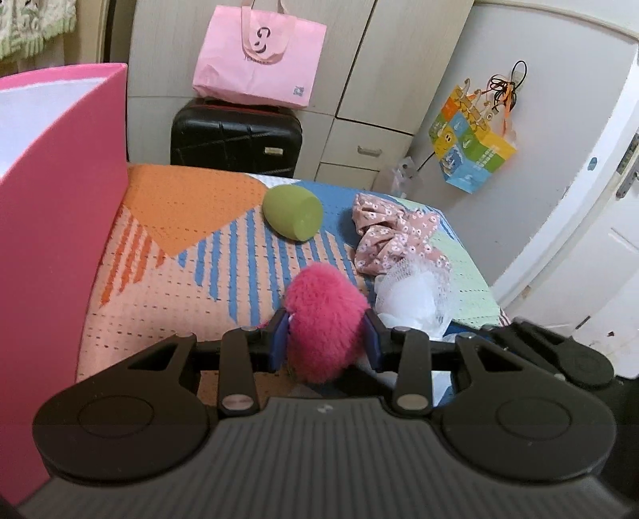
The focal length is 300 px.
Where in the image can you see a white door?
(591, 240)

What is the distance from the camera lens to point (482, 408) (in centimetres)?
5.2

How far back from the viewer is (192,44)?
64.7 cm

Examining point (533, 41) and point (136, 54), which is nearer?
point (533, 41)

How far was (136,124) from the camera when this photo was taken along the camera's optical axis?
76.6cm

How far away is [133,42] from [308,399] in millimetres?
976

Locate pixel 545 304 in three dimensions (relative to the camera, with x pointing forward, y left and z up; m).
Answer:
(0.773, -0.738, -0.191)

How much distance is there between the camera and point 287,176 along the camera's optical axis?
0.813m

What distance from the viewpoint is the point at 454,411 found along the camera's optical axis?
5.3 centimetres

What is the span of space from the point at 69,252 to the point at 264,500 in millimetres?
152

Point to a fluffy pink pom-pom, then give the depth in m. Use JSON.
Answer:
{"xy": [326, 311], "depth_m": 0.143}

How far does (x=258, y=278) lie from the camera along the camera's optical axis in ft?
0.661

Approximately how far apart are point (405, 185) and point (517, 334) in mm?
1003

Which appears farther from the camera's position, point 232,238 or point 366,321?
point 232,238

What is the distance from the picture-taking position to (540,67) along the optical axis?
523mm

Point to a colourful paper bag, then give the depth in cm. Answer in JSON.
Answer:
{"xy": [471, 148], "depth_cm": 65.8}

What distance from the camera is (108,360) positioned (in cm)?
12.4

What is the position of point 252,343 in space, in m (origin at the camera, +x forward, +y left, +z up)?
(0.106, 0.027, -0.036)

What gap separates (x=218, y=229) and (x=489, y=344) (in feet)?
0.654

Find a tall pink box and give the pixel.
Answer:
(60, 240)

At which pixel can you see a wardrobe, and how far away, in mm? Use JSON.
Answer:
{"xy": [380, 80], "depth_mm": 878}

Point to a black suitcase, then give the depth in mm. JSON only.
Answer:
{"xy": [236, 136], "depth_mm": 688}

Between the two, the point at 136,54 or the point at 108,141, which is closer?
the point at 108,141
